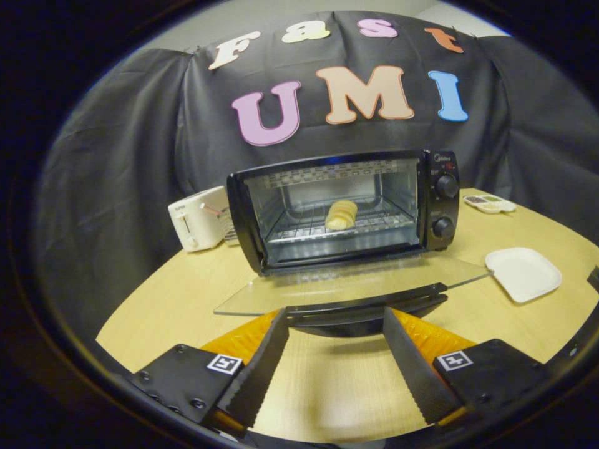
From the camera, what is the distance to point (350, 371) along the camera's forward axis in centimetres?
14.8

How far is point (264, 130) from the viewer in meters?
0.731

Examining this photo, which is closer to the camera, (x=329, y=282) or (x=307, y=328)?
(x=307, y=328)

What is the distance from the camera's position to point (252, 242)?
11.83 inches

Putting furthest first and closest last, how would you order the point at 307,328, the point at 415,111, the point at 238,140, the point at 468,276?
the point at 238,140 → the point at 415,111 → the point at 468,276 → the point at 307,328

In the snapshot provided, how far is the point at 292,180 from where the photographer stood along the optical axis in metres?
0.275

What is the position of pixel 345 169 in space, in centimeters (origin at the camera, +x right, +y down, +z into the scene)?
(5.9, -8.4, 25.5)

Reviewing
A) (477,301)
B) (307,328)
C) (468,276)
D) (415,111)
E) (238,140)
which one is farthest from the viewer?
(238,140)

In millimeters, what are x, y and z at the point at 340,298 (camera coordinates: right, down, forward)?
(53, 117, 260)

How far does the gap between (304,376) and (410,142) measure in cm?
85.0

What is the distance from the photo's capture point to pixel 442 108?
0.550 metres

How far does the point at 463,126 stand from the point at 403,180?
68.7cm

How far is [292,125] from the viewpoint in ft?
2.305

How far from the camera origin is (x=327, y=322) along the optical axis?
135 mm

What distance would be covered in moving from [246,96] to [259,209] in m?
0.718

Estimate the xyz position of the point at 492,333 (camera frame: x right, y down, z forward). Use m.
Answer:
(0.211, 0.146, 0.117)

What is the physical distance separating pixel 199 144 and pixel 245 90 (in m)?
0.346

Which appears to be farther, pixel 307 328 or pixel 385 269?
pixel 385 269

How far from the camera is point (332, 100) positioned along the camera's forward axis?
24.91 inches

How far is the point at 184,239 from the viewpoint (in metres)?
0.525

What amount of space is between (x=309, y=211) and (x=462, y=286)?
367mm

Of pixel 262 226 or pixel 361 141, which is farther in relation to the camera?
pixel 361 141

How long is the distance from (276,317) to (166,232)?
0.944 m
